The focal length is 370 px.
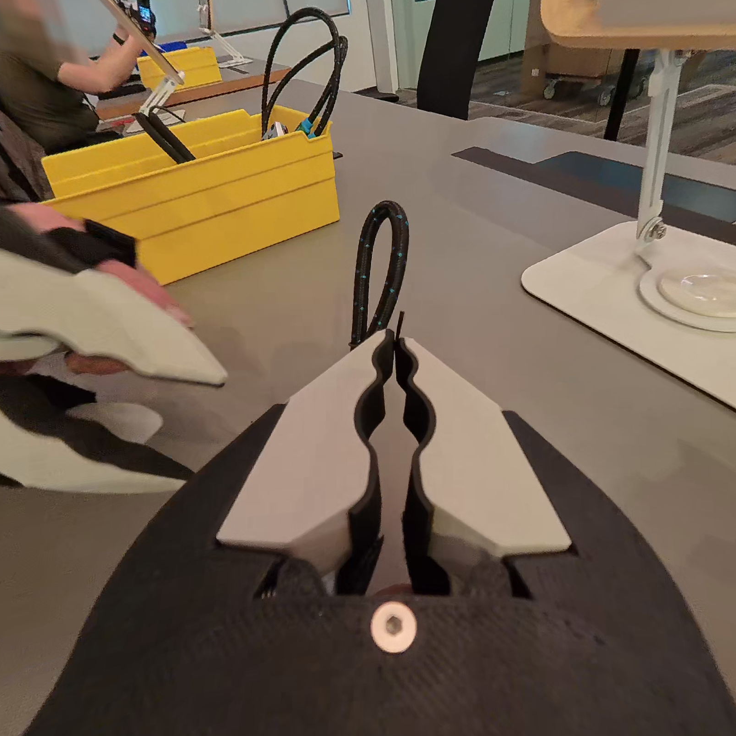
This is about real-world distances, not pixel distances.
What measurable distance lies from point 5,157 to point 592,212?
1.963 m

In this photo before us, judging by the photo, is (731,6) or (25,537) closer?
(731,6)

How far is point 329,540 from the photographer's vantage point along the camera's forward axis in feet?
0.221

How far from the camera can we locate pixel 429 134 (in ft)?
2.235

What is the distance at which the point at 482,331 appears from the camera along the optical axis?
0.902ft

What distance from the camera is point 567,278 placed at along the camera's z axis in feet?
0.978

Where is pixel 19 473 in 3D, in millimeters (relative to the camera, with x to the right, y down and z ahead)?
(-123, 38, 142)

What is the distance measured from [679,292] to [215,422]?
339mm

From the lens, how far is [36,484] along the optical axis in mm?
142

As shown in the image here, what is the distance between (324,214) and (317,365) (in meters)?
0.244

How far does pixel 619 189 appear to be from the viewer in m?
0.407

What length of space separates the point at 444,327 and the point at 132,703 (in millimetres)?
268

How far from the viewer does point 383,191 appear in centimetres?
51.0

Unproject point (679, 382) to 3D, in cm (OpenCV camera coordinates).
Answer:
(19.1, 0.9, 21.1)

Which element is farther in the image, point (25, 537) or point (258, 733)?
point (25, 537)

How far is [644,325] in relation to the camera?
0.245m

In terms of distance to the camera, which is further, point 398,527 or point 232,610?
point 398,527
